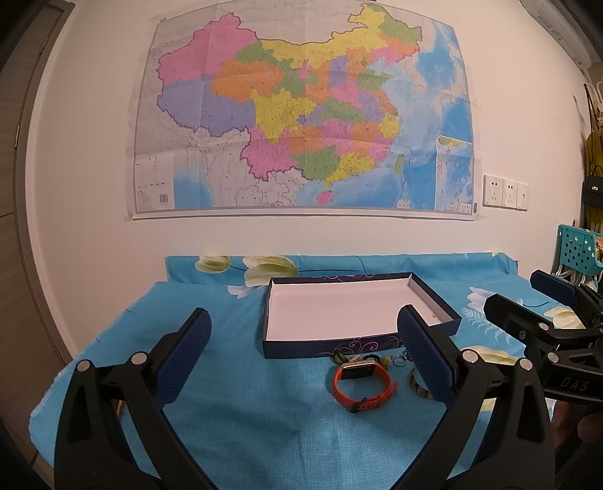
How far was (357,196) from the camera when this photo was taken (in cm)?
49.5

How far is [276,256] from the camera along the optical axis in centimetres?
52.1

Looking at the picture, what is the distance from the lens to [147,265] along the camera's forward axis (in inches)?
20.99

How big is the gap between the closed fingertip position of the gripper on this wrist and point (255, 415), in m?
0.157

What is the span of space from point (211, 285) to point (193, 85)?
487mm

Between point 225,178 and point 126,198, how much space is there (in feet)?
0.999

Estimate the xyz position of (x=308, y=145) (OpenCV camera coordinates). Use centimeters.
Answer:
(1.1, -20.7, 46.4)

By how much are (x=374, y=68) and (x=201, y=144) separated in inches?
17.45

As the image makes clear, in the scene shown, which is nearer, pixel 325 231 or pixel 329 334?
pixel 329 334

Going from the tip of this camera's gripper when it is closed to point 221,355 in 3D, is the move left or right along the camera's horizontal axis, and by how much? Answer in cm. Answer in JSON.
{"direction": "left", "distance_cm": 10.9}

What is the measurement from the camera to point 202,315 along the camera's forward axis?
9.8 centimetres

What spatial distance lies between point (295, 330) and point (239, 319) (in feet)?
0.305

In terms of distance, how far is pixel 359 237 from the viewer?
520 mm

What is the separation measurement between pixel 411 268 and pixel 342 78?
1.543ft

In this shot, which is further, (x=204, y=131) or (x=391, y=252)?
(x=391, y=252)

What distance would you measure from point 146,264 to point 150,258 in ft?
0.086

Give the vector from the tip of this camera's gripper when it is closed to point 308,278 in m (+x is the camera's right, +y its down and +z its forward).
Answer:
(0.010, 0.033, 0.312)

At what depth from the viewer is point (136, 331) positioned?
278 millimetres

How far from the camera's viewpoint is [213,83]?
41.8 cm

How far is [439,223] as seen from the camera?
0.513 meters

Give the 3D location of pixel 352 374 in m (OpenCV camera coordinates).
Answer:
(0.057, 0.152, 0.233)

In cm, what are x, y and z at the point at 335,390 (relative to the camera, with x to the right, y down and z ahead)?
(3.5, 15.9, 21.2)

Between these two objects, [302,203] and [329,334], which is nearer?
[329,334]

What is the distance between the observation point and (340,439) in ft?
0.513

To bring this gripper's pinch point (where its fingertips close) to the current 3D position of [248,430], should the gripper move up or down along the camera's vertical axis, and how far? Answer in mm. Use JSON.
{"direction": "down", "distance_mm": 145}
